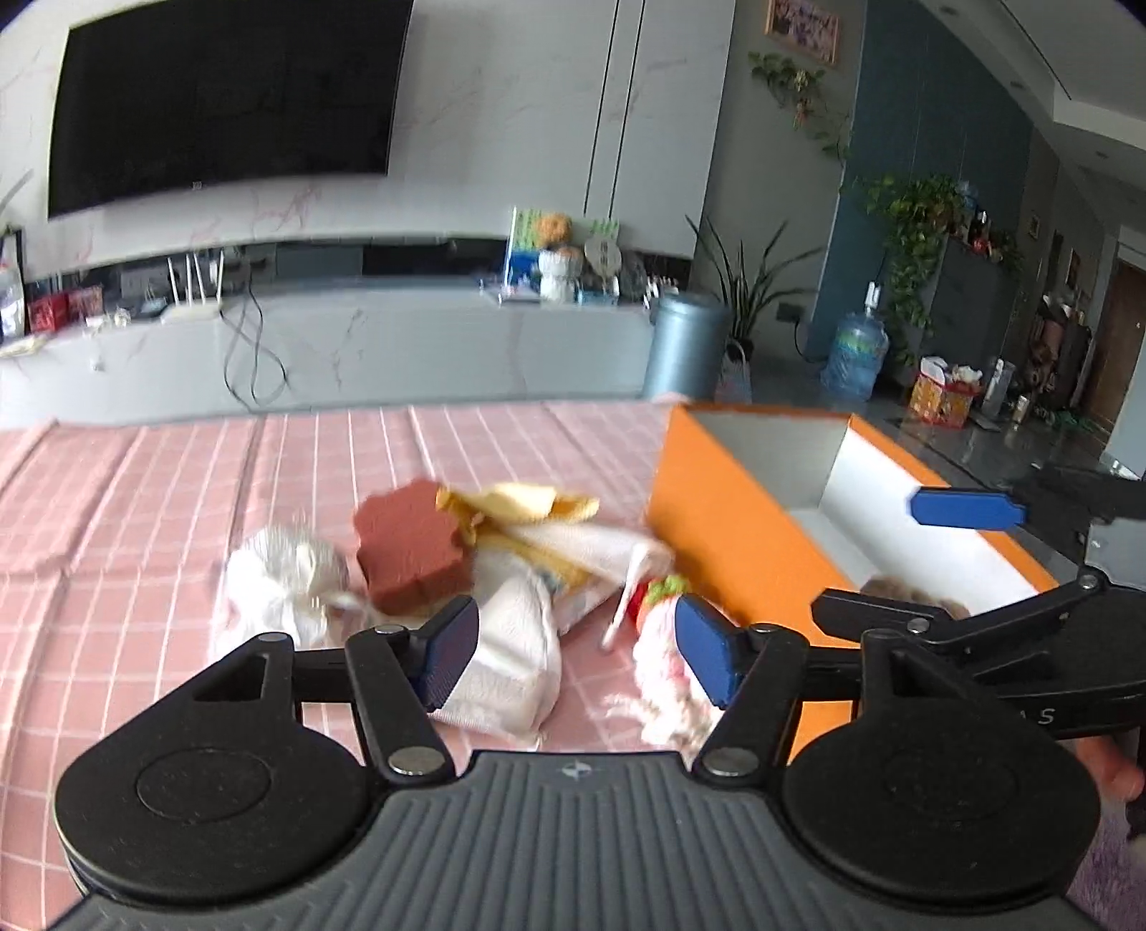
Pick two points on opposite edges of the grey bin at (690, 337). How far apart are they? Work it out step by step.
Actual size ≈ 23.7 cm
Opposite edges: (652, 343), (725, 351)
Size in the image = √((725 - 652)² + (351 - 343)²) = 73 px
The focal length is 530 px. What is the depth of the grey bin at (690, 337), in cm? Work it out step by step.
Distance from the camera = focal length · actual size / size in the image = 530 · 23.7 / 73 = 172.1 cm
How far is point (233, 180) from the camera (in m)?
1.155
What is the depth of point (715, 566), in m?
0.342
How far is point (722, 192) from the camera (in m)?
1.834
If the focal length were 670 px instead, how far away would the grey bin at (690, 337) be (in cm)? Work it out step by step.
Distance from the camera = focal length · actual size / size in the image = 670 · 23.7 / 73 = 217.5 cm
